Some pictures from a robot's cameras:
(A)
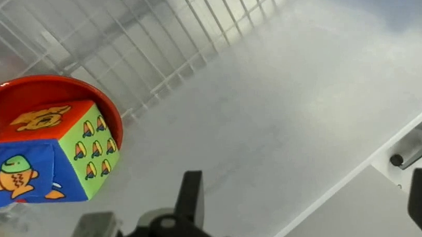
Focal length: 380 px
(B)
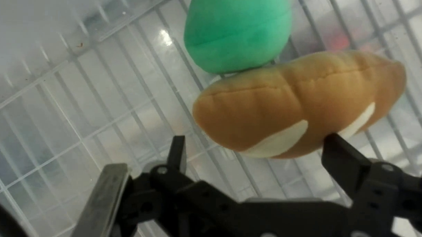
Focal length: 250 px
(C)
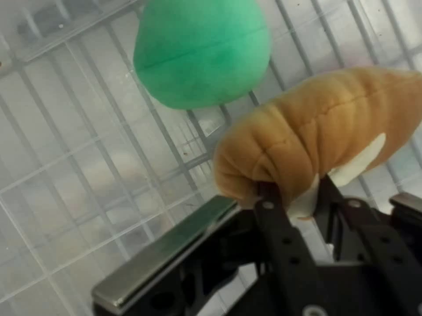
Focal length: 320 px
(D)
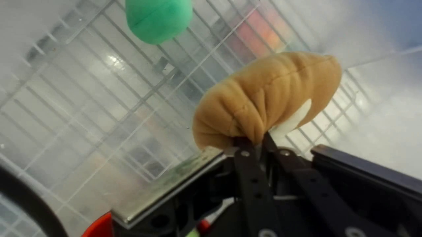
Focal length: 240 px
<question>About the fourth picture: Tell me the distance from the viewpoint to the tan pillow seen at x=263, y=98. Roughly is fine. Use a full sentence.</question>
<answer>Seen from the camera, the tan pillow seen at x=263, y=98 lies at a depth of 15 centimeters.</answer>
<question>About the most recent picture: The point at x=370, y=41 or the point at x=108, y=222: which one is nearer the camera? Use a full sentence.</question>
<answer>From the camera's viewpoint, the closer of the point at x=370, y=41 and the point at x=108, y=222 is the point at x=108, y=222.</answer>
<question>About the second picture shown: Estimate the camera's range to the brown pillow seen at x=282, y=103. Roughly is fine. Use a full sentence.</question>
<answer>Along the camera's viewing axis, the brown pillow seen at x=282, y=103 is 14 centimeters out.</answer>
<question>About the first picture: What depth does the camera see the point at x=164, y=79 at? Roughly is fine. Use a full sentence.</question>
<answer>Along the camera's viewing axis, the point at x=164, y=79 is 49 centimeters out.</answer>
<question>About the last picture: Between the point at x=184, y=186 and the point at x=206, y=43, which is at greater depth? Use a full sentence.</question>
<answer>Between the point at x=184, y=186 and the point at x=206, y=43, the greater distance from the camera belongs to the point at x=206, y=43.</answer>
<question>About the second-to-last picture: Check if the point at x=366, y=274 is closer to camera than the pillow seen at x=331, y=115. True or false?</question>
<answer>True</answer>
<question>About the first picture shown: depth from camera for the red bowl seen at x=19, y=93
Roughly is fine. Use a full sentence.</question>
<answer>Judging by eye, the red bowl seen at x=19, y=93 is 40 centimeters from the camera.</answer>
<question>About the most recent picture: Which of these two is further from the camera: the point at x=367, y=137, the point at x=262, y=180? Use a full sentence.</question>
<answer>Comparing how far the point at x=367, y=137 and the point at x=262, y=180 are from the camera, the farther is the point at x=367, y=137.</answer>
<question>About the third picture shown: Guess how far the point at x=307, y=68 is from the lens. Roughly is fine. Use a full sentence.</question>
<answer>The point at x=307, y=68 lies at roughly 19 centimeters from the camera.</answer>
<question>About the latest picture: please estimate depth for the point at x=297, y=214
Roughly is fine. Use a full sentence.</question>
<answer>The point at x=297, y=214 lies at roughly 9 centimeters from the camera.</answer>
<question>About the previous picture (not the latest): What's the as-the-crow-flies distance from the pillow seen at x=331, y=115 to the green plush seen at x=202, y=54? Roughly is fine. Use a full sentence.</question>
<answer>The segment joining the pillow seen at x=331, y=115 and the green plush seen at x=202, y=54 has a length of 6 centimeters.</answer>
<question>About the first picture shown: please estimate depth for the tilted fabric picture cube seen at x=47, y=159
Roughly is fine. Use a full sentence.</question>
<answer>The depth of the tilted fabric picture cube seen at x=47, y=159 is 37 centimeters.</answer>
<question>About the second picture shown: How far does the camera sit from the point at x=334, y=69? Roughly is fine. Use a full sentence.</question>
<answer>The point at x=334, y=69 lies at roughly 14 centimeters from the camera.</answer>
